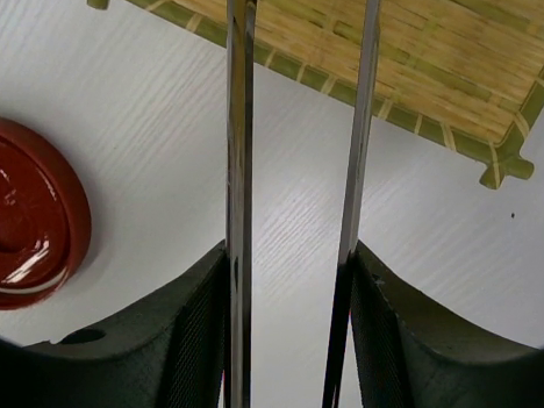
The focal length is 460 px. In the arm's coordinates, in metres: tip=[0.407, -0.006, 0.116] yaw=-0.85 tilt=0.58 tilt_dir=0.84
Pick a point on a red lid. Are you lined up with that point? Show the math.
Red lid: pixel (9, 213)
Spot straight below the gripper: (306, 172)
Error right in the image ~ -0.175 m
Error up in the image ~ -0.031 m
Image right, in the arm's axes = (cos(yaw), sin(yaw)) = (cos(-0.85), sin(-0.85)) = (0.660, -0.751)
Image up, in the arm's axes = (-sin(yaw), cos(yaw)) = (0.751, 0.660)
Move = error right * image right + error up * image up = -0.175 * (0.660, -0.751) + (-0.031) * (0.751, 0.660) = (-0.139, 0.111) m
New position = tip + move = (0.407, -0.006) + (-0.139, 0.111) = (0.268, 0.105) m
Length of the move = sqrt((-0.139)**2 + 0.111**2) = 0.178 m
Lined up (within 0.02 m)? 0.178 >= 0.02, so no
